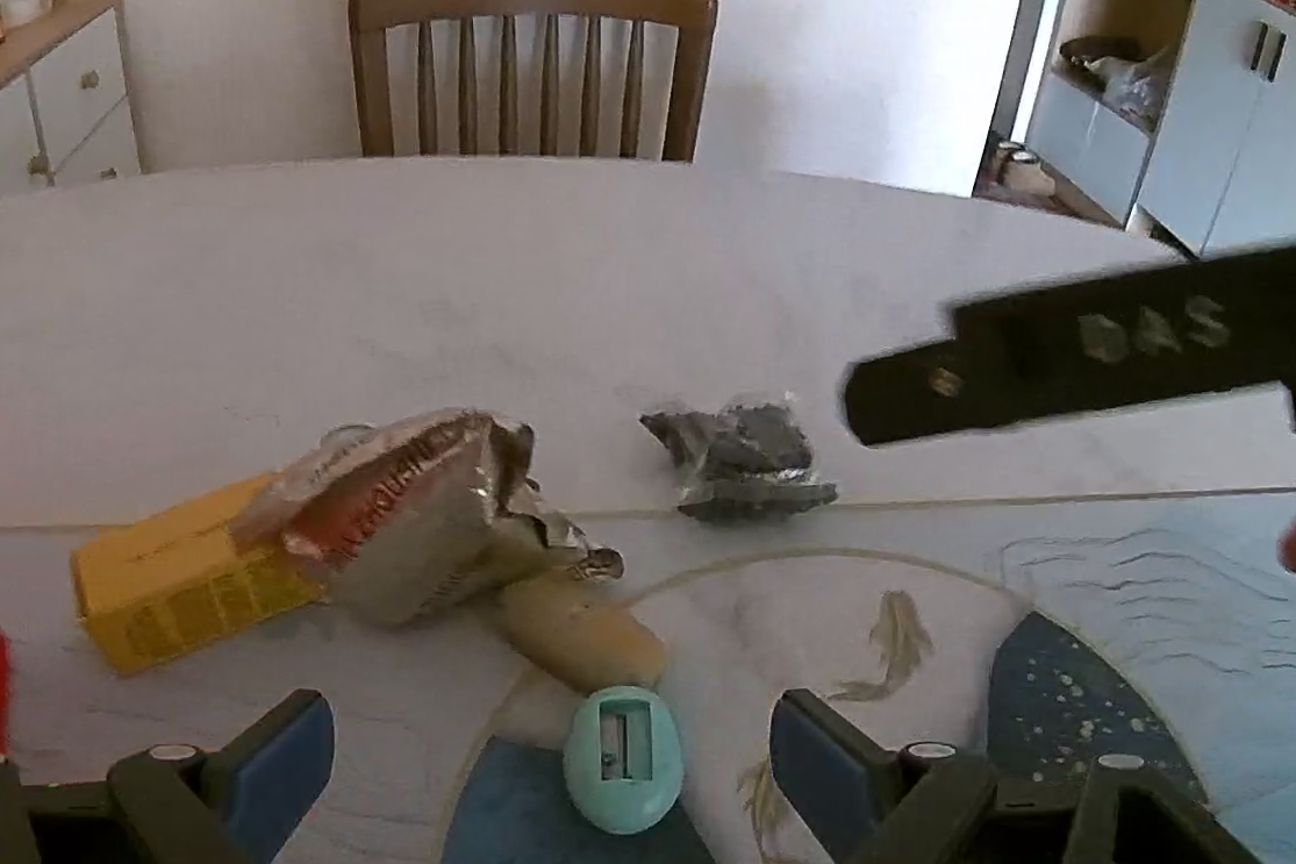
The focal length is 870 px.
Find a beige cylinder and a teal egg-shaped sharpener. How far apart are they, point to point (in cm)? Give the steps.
Beige cylinder: pixel (581, 635), depth ≈ 23.9 cm
Teal egg-shaped sharpener: pixel (622, 758), depth ≈ 20.7 cm
Difference across the image ≈ 2.7 cm
Depth difference = 23.9 - 20.7 = 3.2 cm
Total distance = √(difference across the image² + depth difference²) = √(2.7² + 3.2²) = 4.2 cm
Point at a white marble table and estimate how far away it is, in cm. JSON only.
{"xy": [355, 279], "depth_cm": 39.6}
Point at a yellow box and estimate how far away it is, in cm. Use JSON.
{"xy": [178, 588], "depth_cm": 22.5}
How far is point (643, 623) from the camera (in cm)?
26.1
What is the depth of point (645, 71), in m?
1.011
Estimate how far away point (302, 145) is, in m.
1.096
